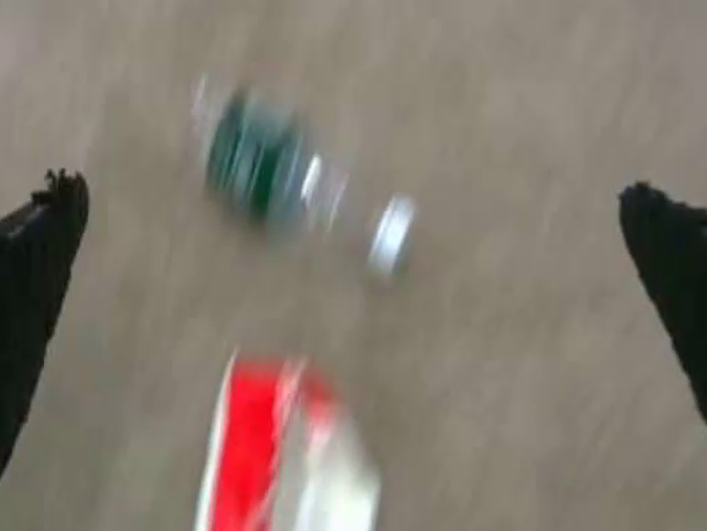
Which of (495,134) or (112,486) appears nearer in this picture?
(112,486)

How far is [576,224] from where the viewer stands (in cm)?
46.6

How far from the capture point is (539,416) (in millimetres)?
403

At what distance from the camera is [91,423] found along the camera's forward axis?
406mm

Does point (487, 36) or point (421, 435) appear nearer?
point (421, 435)

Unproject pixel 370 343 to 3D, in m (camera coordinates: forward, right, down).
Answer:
(0.428, 0.010, 0.037)

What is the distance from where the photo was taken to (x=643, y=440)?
395 millimetres

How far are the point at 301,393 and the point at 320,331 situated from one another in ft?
0.16

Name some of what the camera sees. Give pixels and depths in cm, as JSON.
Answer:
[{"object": "packet", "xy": [274, 496], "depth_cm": 36.2}, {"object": "bottle", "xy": [262, 162], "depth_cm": 44.2}]

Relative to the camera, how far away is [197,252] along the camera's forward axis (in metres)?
0.46

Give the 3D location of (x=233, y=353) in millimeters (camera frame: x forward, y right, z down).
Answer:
(425, -80, 43)

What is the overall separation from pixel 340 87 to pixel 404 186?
0.321ft

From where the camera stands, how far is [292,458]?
0.37 meters

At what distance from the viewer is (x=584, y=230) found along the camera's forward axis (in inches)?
18.25

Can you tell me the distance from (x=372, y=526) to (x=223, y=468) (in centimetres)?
8.7

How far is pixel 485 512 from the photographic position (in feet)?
1.24

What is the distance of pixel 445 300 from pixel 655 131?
0.20 m
